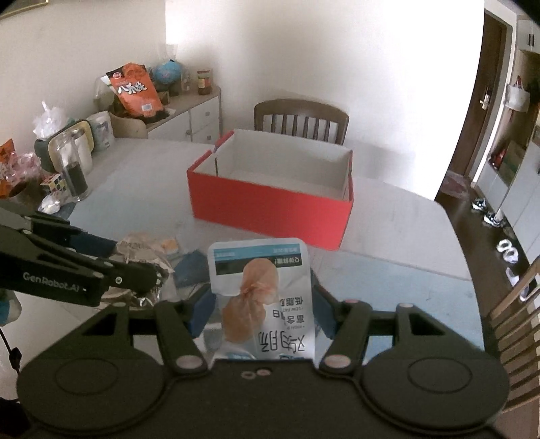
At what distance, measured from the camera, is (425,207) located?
55.1cm

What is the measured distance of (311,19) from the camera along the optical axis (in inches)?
32.58

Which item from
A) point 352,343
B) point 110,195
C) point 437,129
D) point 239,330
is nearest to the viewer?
point 352,343

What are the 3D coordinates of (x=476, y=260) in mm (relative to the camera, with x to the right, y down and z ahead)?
(1658, 235, 1440)

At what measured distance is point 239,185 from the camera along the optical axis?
0.392 m

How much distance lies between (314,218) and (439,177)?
1176mm

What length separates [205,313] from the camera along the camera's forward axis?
0.362 feet

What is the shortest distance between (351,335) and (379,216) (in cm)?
50.1

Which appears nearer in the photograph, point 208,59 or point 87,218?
point 87,218

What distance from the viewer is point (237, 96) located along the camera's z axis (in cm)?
121.0

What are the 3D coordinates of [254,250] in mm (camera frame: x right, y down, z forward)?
(-6, 12, 148)

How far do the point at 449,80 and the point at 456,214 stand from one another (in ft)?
5.045

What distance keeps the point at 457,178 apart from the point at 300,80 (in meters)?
2.486

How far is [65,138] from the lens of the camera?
1.391ft

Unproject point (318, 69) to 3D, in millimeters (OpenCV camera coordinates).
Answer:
(255, -765, 994)

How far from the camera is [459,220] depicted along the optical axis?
70.67 inches

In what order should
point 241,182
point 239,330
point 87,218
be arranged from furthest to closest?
point 87,218 → point 241,182 → point 239,330

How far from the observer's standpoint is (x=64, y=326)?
11.14 inches

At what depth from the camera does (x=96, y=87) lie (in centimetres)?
71.7

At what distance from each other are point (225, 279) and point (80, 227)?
501mm

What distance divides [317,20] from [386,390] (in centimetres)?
127.7

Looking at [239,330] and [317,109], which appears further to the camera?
[317,109]
